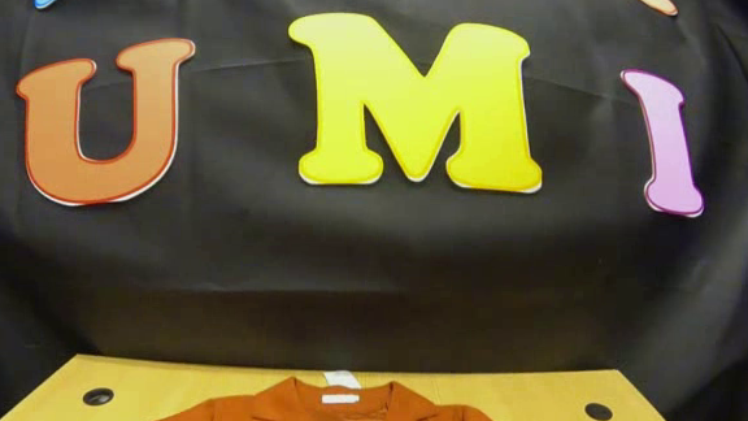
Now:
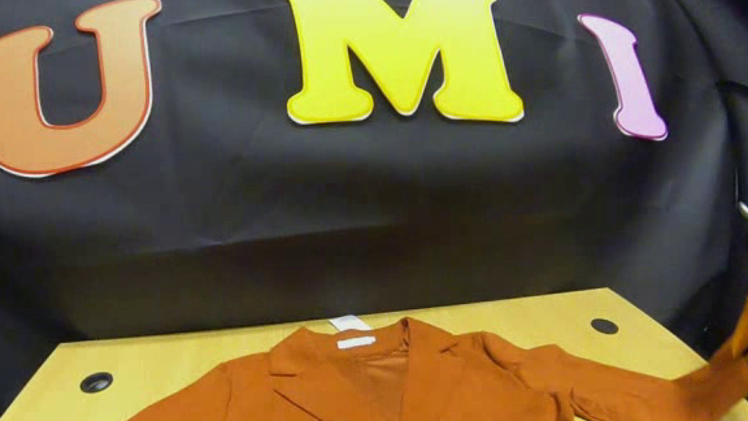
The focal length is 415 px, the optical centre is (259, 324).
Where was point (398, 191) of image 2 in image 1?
[399, 257]
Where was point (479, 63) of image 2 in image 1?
[500, 127]
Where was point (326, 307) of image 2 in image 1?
[323, 360]
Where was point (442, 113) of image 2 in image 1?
[453, 181]
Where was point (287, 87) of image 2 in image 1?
[301, 144]
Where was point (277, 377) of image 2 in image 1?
[256, 420]
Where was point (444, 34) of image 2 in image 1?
[466, 95]
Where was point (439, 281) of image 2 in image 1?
[438, 348]
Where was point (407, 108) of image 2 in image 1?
[417, 174]
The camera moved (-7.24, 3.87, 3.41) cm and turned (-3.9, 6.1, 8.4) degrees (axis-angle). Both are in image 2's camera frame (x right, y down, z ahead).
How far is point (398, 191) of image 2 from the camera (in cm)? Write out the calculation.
In image 1: (399, 257)
Lens distortion: too large to triangulate
Depth ≈ 50.6 cm
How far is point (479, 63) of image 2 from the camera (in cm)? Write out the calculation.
In image 1: (500, 127)
Lens distortion: too large to triangulate
Depth ≈ 39.5 cm
